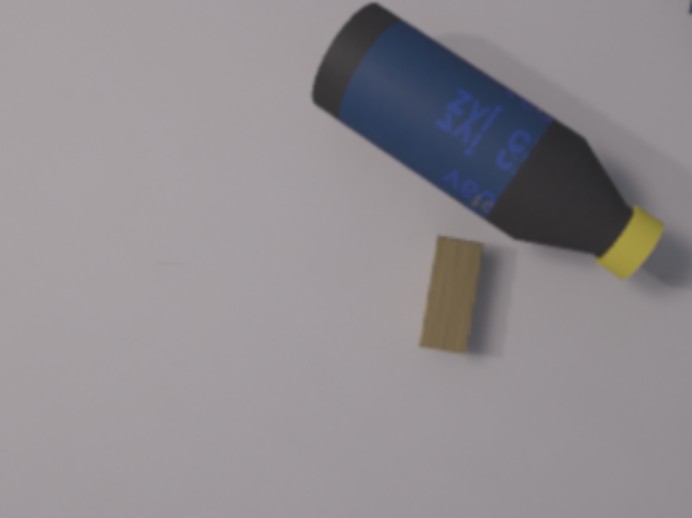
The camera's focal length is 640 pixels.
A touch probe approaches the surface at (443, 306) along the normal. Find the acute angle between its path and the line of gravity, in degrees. 0
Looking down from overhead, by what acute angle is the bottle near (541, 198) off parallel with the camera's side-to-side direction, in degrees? 36
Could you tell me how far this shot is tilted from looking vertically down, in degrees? 9
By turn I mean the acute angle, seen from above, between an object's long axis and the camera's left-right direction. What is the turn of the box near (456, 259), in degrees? 80
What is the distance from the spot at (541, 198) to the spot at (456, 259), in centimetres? 5.3
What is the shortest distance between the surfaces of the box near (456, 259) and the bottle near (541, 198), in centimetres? 0.9
